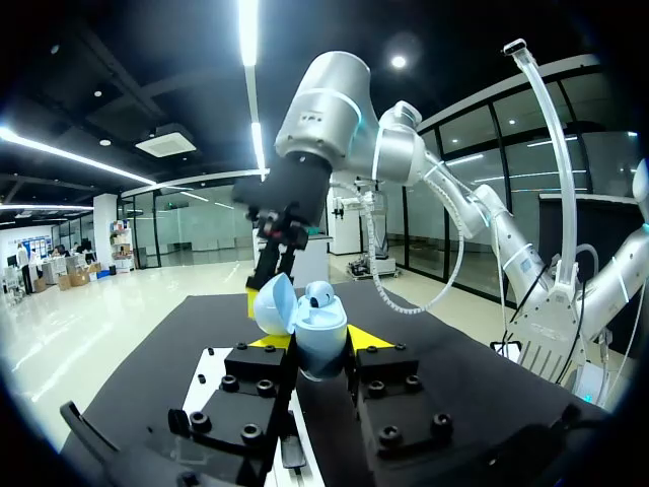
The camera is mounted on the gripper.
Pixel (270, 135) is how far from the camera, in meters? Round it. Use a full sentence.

Looking through the camera, pixel (270, 135) is about 3.43 m away.

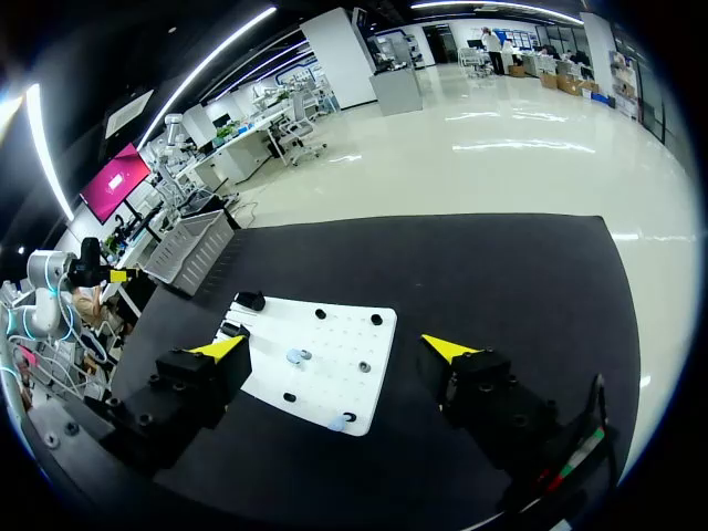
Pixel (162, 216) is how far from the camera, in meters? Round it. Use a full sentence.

Looking through the camera, pixel (162, 216) is about 1.78 m away.

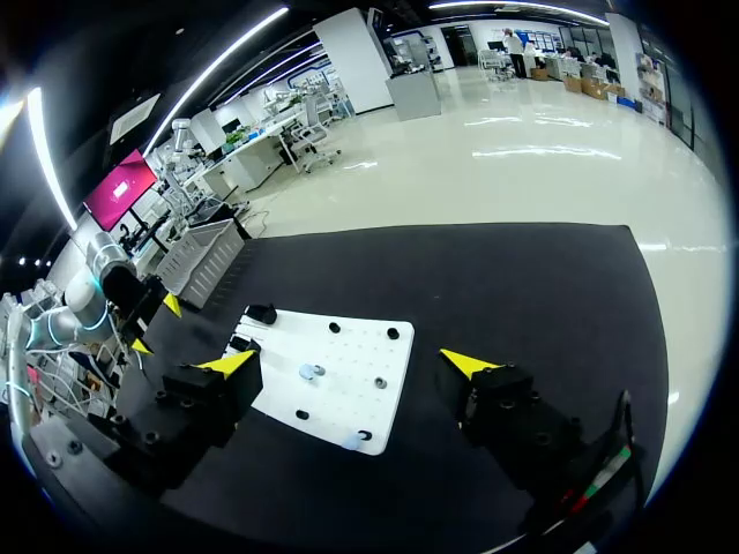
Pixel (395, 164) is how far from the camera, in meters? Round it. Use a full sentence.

Looking through the camera, pixel (395, 164) is about 2.29 m away.

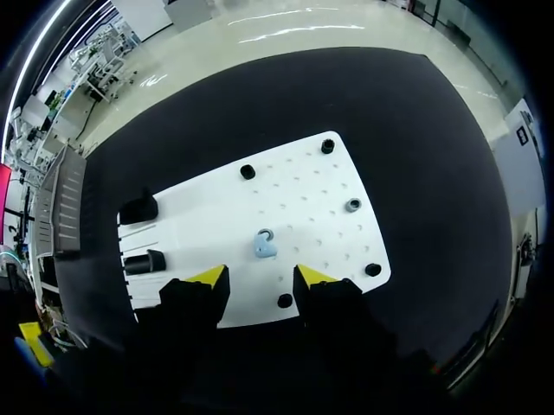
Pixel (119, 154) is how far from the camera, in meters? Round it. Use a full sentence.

Looking through the camera, pixel (119, 154) is about 0.24 m away.

